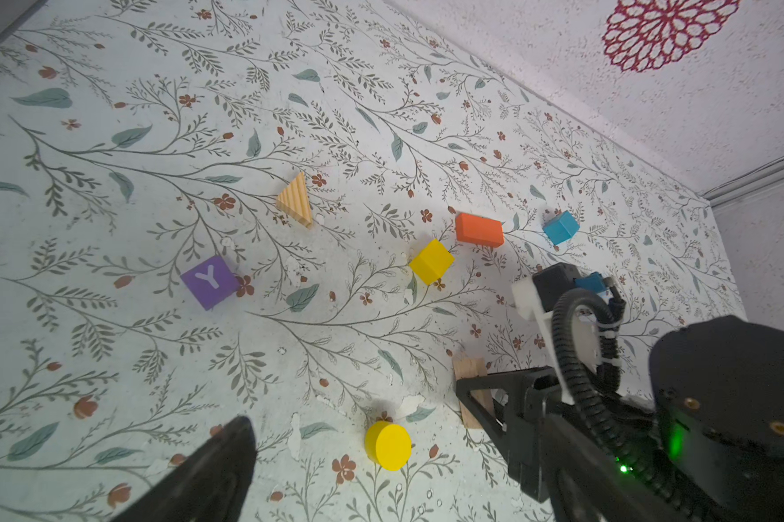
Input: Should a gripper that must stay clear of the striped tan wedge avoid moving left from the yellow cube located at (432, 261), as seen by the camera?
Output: yes
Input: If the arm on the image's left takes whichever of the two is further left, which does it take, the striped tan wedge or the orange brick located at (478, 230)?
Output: the striped tan wedge
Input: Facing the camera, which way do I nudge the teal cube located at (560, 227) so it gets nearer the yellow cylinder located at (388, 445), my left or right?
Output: right
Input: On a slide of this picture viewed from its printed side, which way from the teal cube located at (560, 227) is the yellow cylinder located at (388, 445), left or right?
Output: left
